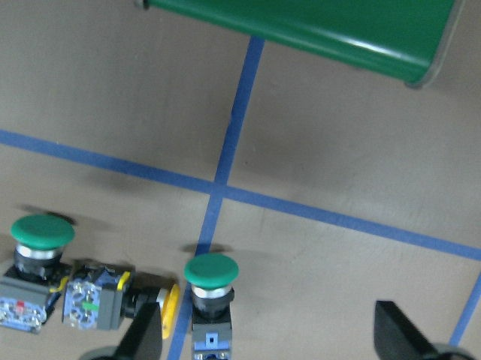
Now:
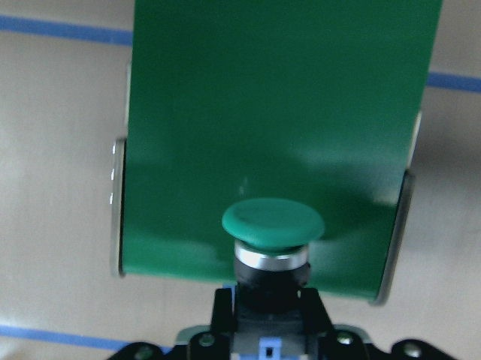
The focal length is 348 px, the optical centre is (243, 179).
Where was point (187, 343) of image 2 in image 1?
on the gripper
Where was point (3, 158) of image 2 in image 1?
out of view
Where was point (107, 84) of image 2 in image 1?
out of view
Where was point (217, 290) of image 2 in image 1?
on the gripper
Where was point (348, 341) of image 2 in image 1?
on the gripper
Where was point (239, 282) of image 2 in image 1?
moved
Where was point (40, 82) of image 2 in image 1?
out of view
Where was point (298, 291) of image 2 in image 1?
on the gripper
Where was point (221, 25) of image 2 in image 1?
out of view
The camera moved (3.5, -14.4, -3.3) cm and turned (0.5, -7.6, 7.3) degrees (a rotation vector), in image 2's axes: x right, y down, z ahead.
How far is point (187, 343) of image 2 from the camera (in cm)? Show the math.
Same point in image 1: it moves with the camera, so can't triangulate
Depth ~ 11.8 cm
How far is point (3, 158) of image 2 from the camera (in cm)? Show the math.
Same point in image 1: out of view, so can't triangulate
Depth ~ 26.1 cm
